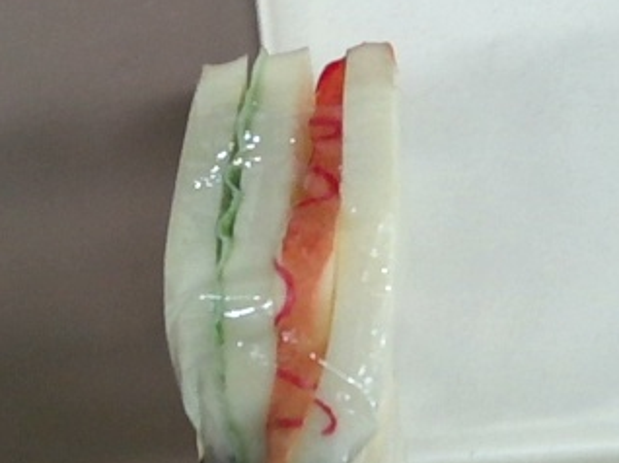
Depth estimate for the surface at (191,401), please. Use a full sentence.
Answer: The depth of the surface at (191,401) is 14.4 cm.
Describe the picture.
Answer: A sandwich with green and red fillings, apparently in shiny clear wrap, is seen against a white surface and a grey-brown one.
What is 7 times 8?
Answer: 7 times 8 is 56.
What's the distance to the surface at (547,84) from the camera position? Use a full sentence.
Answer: Along the camera's viewing axis, the surface at (547,84) is 26.7 cm out.
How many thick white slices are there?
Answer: Three slices.
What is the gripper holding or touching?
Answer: No gripper is visible in the photo, so it can't be seen holding or touching anything.
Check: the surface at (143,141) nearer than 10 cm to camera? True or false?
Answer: false
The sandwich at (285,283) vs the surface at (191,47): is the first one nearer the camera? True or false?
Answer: true
